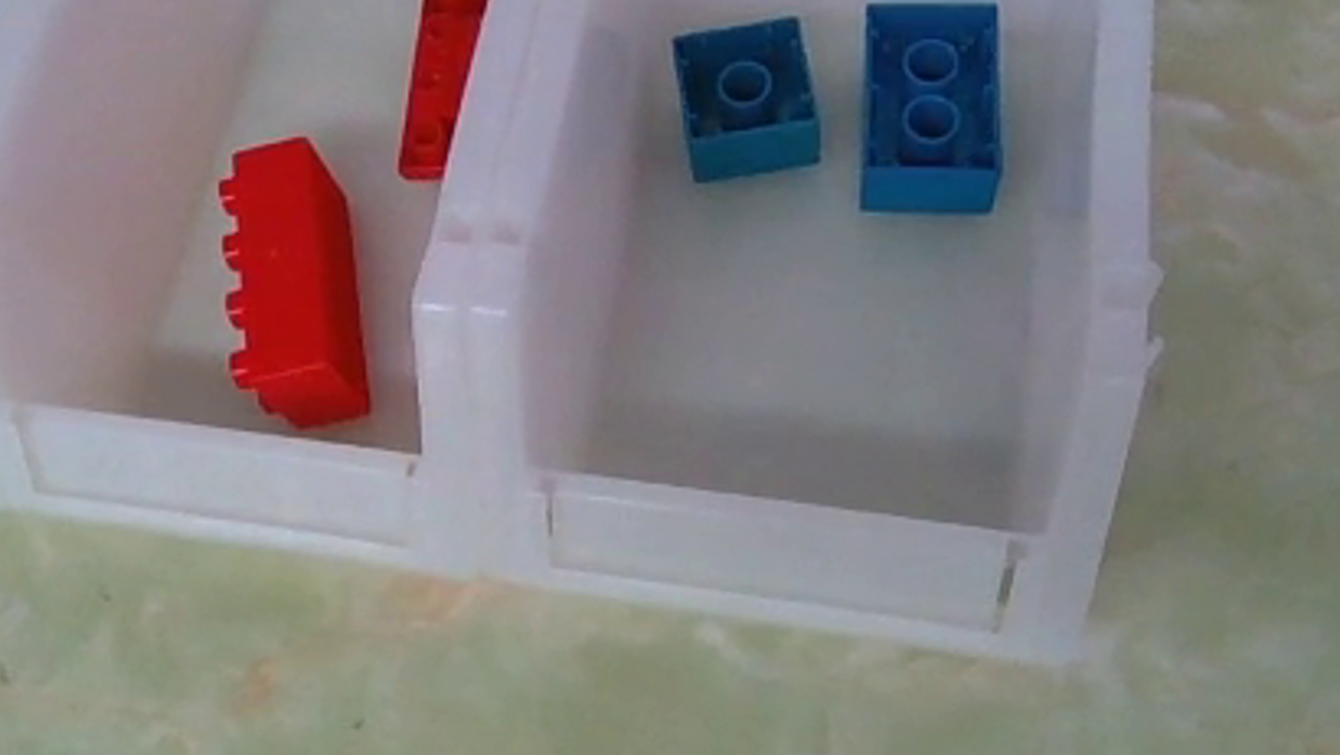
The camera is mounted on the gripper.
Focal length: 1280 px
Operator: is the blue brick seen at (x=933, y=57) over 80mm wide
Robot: No
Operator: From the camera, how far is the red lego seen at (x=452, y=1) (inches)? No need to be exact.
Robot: 13in
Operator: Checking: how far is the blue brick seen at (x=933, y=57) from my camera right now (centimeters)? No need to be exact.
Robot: 31cm
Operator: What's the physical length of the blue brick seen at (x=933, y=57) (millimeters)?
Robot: 51mm
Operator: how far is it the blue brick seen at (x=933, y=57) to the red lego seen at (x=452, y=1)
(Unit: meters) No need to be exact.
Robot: 0.12m
